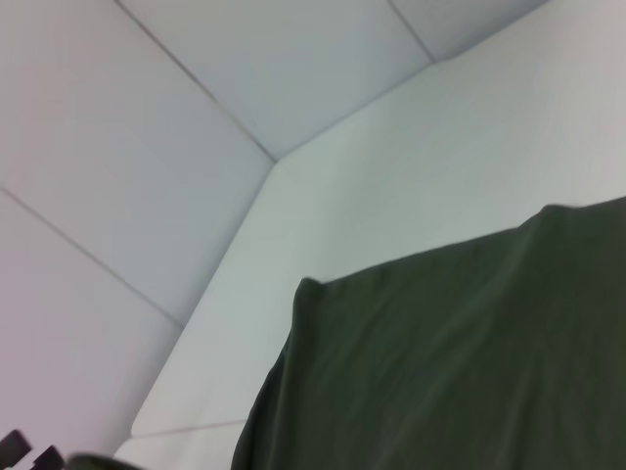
The distance from the camera to pixel (230, 254) is 102.2 centimetres.
Pixel (198, 260) is at a depth of 101.9 centimetres.
From the lens, pixel (291, 99) is about 105.7 centimetres away.
The picture puts pixel (237, 137) at a depth of 112.6 centimetres.
